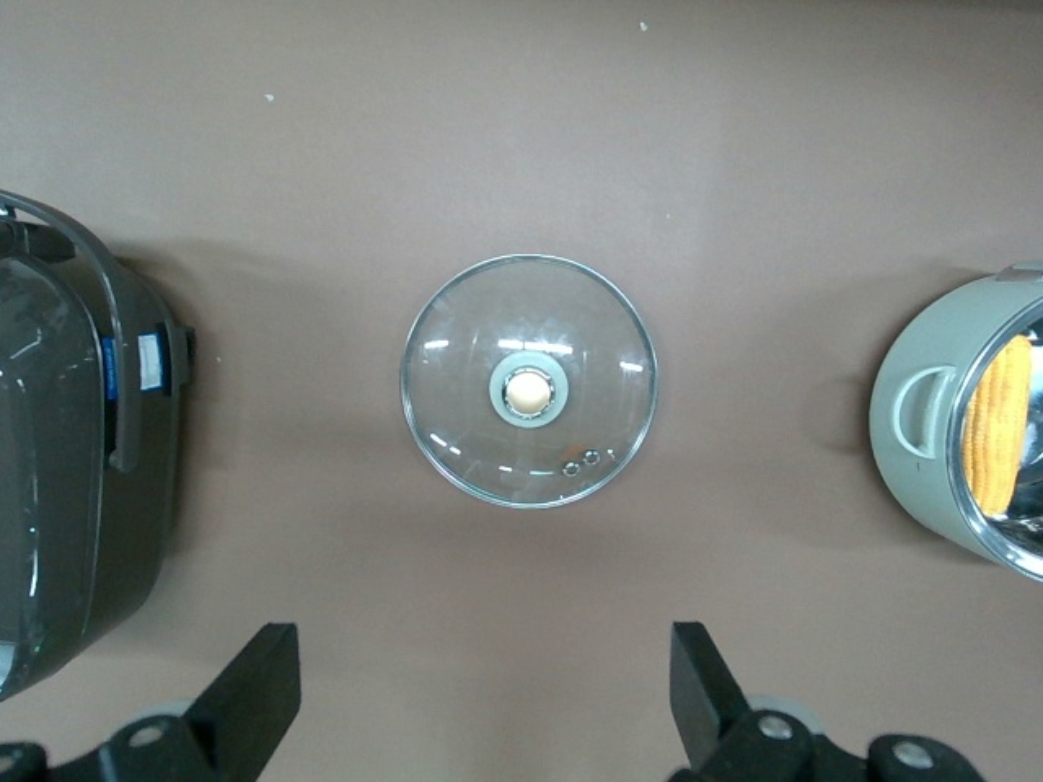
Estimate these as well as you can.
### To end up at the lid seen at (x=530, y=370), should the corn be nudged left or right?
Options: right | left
left

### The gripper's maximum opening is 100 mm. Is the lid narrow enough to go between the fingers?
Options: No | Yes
No

